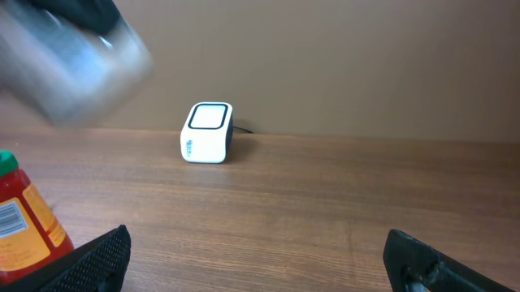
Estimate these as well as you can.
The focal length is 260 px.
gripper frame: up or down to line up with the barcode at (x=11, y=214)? Down
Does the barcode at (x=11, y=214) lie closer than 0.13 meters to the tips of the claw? No
